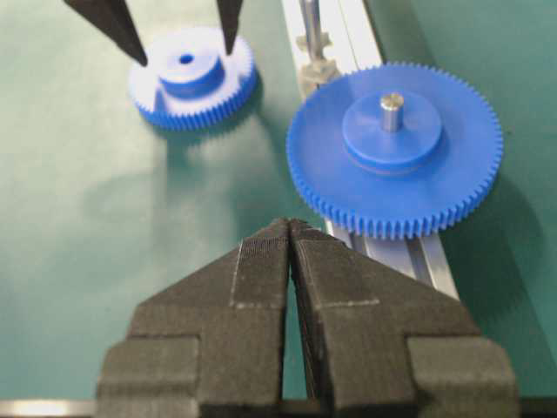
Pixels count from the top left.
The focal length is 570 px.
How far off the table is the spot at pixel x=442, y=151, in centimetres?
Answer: 5.2 cm
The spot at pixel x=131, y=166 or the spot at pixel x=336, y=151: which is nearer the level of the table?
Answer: the spot at pixel x=131, y=166
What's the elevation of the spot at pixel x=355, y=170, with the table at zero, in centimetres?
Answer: 5.1 cm
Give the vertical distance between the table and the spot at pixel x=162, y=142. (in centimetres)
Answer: 0.0 cm
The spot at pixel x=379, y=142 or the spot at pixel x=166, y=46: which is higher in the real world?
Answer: the spot at pixel x=379, y=142
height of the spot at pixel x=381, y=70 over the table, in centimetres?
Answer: 5.1 cm
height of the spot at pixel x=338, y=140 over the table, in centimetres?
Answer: 5.1 cm
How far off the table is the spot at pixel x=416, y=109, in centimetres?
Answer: 6.0 cm
